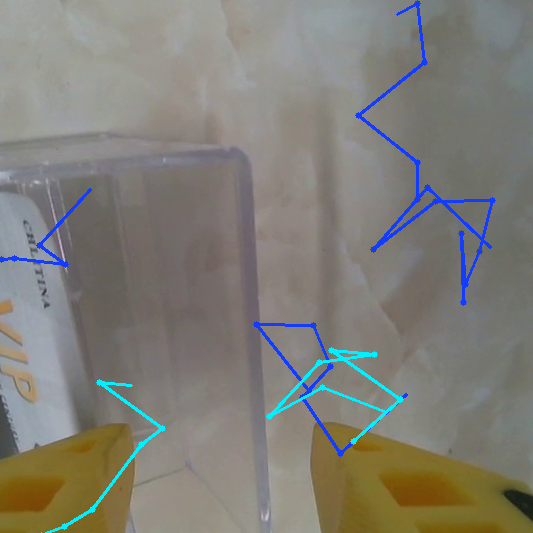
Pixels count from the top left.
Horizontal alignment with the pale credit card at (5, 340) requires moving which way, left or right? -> left
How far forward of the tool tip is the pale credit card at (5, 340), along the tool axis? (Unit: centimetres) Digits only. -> 1.4
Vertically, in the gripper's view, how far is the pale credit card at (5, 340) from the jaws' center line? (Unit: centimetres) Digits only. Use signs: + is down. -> -1.7
